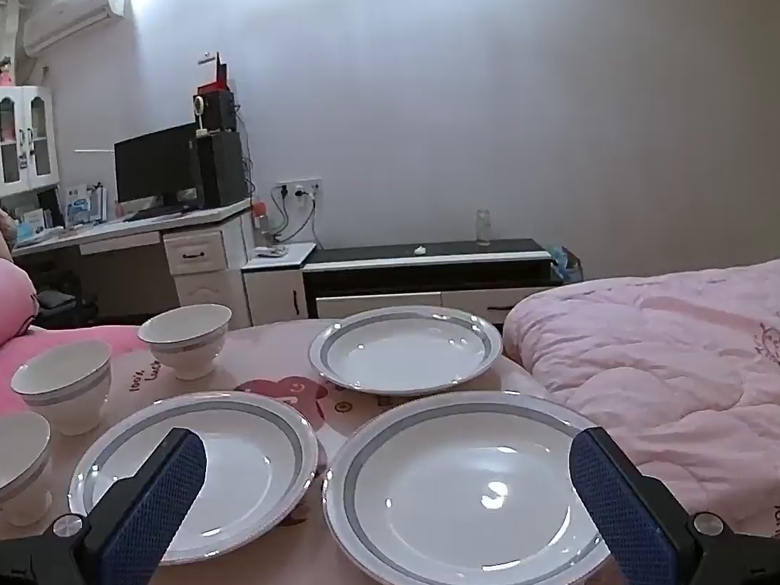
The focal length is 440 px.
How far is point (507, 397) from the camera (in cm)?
34.3
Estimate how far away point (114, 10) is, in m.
1.816
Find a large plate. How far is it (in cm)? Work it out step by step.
Pixel: (403, 348)
Edge pixels: (310, 350), (500, 350)
Size in pixels = 500 - 310 = 190 px
Actual size ~ 19.9 cm
Distance from the camera = focal length * actual size / size in pixels = 440 * 19.9 / 190 = 46.1 cm
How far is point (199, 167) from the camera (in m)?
1.945
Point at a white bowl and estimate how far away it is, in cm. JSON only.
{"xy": [55, 371], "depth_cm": 36.7}
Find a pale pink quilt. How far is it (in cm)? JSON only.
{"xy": [688, 390], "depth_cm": 53.7}
